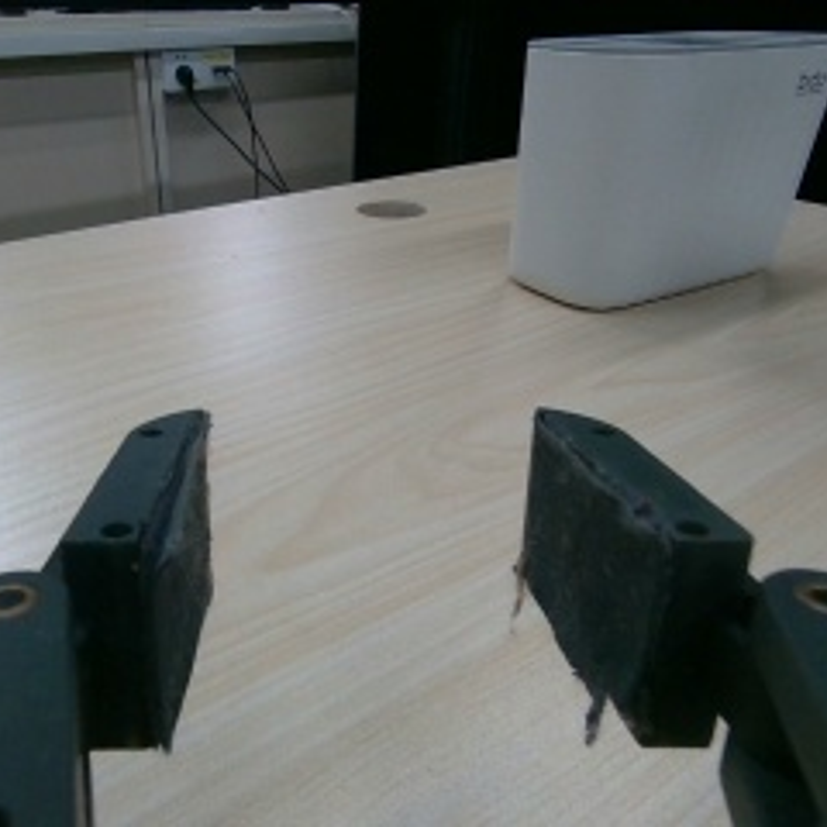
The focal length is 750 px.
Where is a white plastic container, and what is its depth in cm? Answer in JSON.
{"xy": [673, 118], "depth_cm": 30.8}
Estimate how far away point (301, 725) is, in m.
0.155
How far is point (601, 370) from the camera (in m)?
0.300
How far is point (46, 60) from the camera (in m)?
1.416
